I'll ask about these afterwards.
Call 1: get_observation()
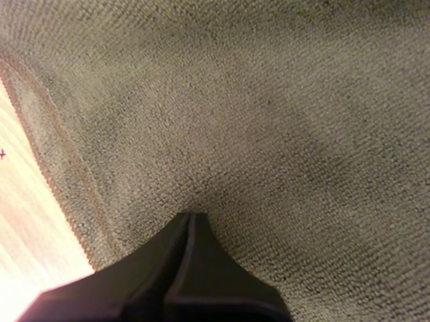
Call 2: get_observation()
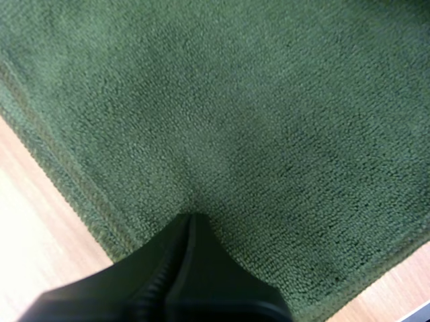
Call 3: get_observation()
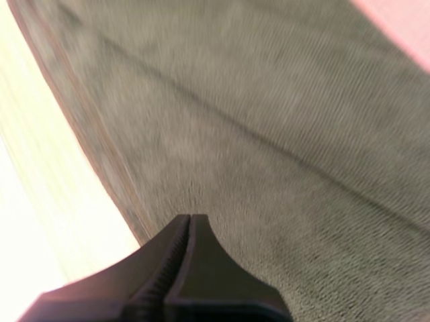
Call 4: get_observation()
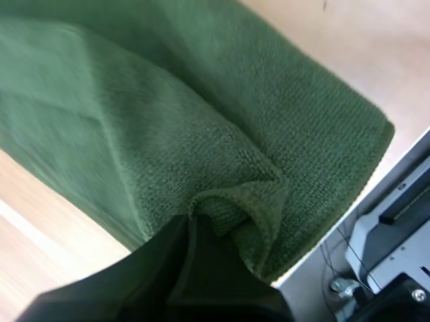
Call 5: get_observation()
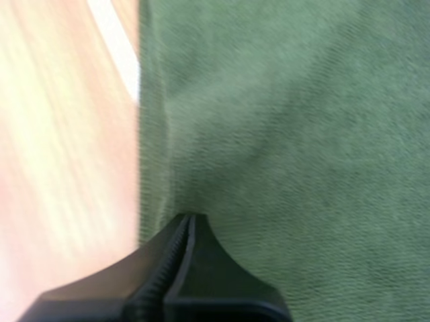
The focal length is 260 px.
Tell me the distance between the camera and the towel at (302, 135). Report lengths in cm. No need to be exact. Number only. 14
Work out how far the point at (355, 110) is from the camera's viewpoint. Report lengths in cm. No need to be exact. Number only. 15
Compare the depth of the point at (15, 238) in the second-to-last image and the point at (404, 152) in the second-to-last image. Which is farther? point at (15, 238) in the second-to-last image
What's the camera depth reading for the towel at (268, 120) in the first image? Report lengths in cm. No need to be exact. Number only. 16
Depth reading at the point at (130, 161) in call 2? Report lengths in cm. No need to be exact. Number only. 13
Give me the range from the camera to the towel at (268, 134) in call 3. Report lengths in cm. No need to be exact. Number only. 18
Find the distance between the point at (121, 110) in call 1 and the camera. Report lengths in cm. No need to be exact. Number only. 18
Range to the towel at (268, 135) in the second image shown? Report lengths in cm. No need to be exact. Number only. 13
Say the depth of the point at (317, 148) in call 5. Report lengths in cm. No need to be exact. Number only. 14
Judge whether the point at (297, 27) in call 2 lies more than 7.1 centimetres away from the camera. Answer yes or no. yes
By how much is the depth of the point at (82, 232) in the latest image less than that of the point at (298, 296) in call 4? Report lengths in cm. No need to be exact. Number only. 77
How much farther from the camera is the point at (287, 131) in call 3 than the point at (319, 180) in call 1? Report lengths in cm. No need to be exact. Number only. 3
